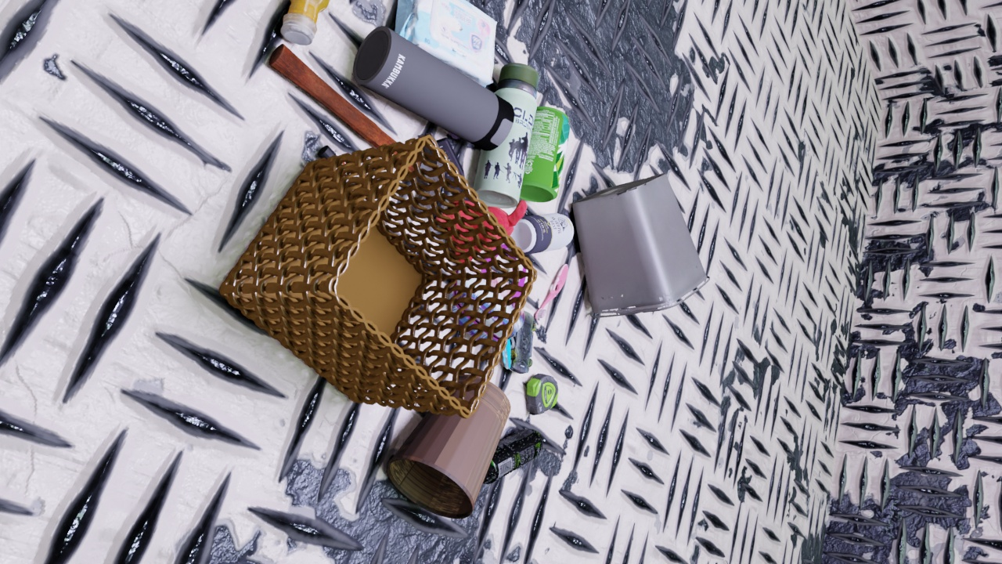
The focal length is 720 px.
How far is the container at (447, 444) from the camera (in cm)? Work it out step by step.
Opposite edges: (490, 382), (436, 514)
True size across the view ≈ 20.4 cm
Apparent size = √((490 − 436)² + (514 − 382)²) = 143 px
Depth = focal length × true size ÷ apparent size = 720 × 20.4 ÷ 143 = 102.7 cm
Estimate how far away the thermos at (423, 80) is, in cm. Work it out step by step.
Opposite edges: (359, 48), (507, 135)
True size across the view ≈ 24.6 cm
Apparent size = √((507 − 359)² + (135 − 48)²) = 172 px
Depth = focal length × true size ÷ apparent size = 720 × 24.6 ÷ 172 = 103.0 cm
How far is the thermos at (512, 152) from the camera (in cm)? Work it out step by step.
Opposite edges: (520, 63), (493, 206)
True size across the view ≈ 23.5 cm
Apparent size = √((520 − 493)² + (206 − 63)²) = 146 px
Depth = focal length × true size ÷ apparent size = 720 × 23.5 ÷ 146 = 115.9 cm
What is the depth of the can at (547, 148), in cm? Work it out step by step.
Opposite edges: (554, 107), (537, 202)
True size across the view ≈ 16.3 cm
Apparent size = √((554 − 537)² + (202 − 107)²) = 97 px
Depth = focal length × true size ÷ apparent size = 720 × 16.3 ÷ 97 = 121.0 cm
